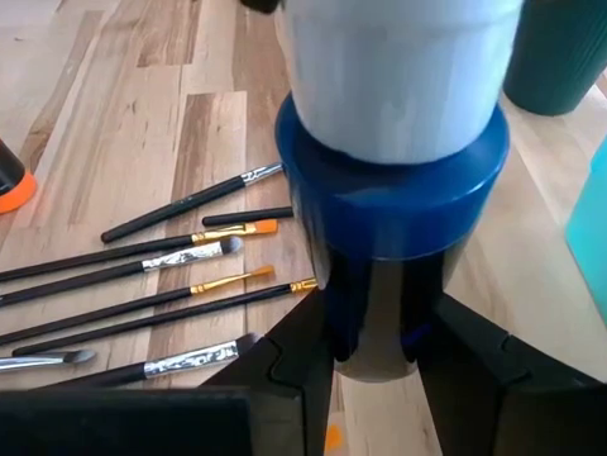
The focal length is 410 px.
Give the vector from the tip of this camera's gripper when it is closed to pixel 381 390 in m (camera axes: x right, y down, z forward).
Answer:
(0.014, 0.053, 0.069)

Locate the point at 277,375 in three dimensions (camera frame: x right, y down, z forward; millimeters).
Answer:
(-4, 22, 61)

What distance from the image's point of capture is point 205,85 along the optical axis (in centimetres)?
31.6

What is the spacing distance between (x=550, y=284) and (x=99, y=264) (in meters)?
0.24

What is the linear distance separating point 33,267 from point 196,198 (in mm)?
89

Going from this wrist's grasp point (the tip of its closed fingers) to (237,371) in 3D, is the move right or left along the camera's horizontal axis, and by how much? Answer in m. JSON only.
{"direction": "left", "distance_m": 0.030}

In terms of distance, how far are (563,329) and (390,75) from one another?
0.661 ft

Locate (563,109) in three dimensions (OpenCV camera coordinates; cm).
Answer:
(18.3, -8.3, 27.1)

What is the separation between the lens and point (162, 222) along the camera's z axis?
24.0 centimetres

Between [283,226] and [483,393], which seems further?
[283,226]

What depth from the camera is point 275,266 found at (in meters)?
0.22

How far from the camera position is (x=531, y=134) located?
0.874 feet

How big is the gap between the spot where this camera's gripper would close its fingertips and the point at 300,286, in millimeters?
102

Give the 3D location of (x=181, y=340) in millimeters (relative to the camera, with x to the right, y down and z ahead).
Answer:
(-57, 53, 198)

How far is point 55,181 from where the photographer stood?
0.868 ft

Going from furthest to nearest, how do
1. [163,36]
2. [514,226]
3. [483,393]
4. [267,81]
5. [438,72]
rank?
[163,36]
[267,81]
[514,226]
[483,393]
[438,72]

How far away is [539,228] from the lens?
0.725 ft

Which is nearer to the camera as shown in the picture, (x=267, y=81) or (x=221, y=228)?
(x=221, y=228)

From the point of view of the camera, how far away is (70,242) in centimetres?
23.6

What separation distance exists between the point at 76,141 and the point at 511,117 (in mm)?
300

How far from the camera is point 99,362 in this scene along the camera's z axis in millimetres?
195

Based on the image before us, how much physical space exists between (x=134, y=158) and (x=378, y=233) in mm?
256

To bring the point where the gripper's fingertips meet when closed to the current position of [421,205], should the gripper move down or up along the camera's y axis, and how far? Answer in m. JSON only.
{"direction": "up", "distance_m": 0.021}

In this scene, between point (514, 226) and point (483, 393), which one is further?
point (514, 226)

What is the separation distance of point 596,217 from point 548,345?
0.217 feet

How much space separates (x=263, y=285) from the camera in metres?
0.21

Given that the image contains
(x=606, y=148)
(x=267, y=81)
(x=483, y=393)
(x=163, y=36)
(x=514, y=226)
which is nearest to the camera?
(x=483, y=393)
